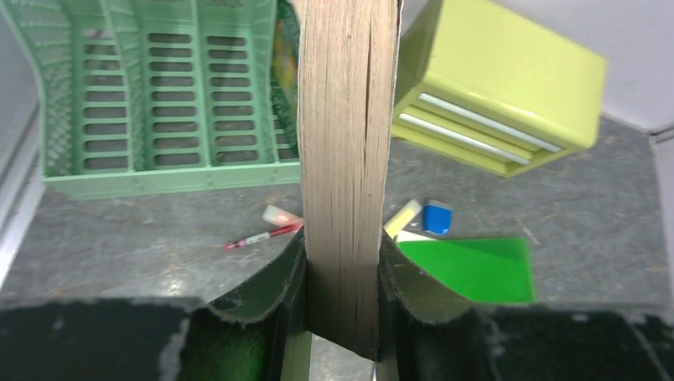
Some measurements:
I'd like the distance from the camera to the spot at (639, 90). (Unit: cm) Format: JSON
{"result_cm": 73.0}
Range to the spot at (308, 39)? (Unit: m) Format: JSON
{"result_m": 0.096}
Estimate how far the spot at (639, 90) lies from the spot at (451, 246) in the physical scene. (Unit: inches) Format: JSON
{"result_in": 21.9}
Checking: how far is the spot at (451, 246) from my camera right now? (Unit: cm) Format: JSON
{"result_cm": 58.5}
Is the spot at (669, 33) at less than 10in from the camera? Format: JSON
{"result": false}
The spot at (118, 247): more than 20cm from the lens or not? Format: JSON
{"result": true}
